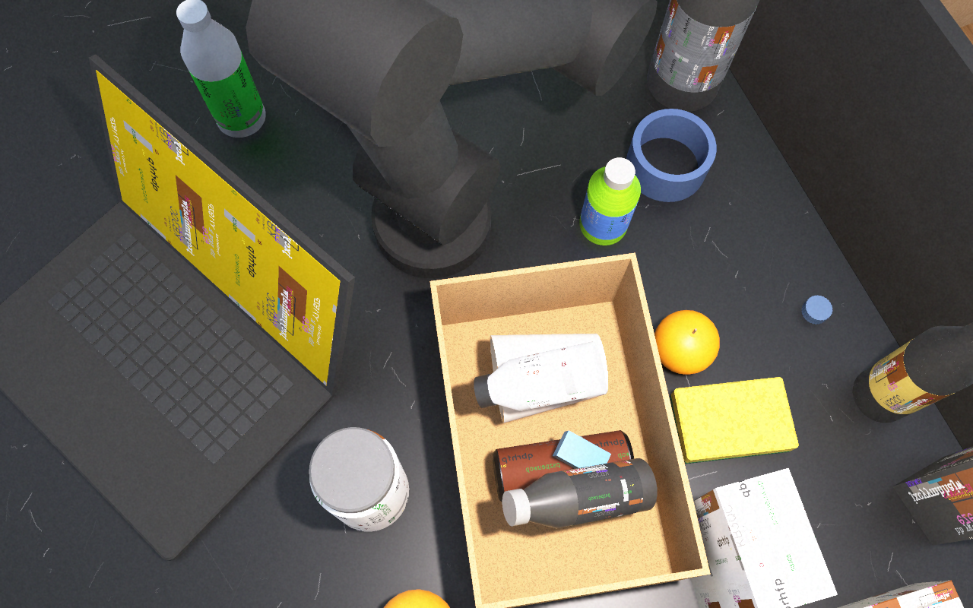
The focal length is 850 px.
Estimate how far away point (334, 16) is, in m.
0.542
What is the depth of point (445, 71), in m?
0.606
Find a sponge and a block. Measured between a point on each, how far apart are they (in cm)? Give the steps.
Sponge: pixel (733, 420), depth ≈ 86.5 cm
Block: pixel (579, 451), depth ≈ 80.0 cm
Gap across the image ≈ 16.5 cm
Depth gap = 86.5 − 80.0 = 6.5 cm
Distance = √(gap across the image² + depth gap²) = √(16.5² + 6.5²) = 17.7 cm
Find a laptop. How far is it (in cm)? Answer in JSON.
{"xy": [175, 330], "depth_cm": 90.5}
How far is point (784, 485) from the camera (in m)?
0.688
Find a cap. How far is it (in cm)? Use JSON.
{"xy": [816, 309], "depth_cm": 92.1}
